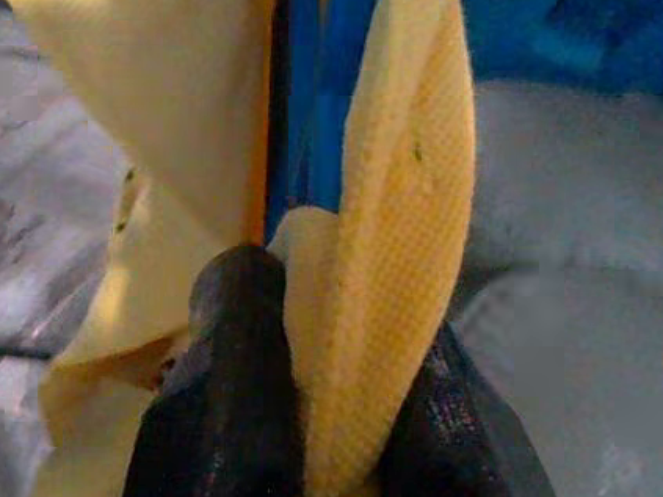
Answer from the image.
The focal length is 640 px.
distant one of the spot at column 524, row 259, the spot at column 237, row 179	the spot at column 524, row 259
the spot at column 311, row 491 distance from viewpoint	58mm
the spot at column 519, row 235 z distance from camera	352mm
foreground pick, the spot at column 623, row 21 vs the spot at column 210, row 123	the spot at column 210, row 123
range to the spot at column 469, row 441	57mm
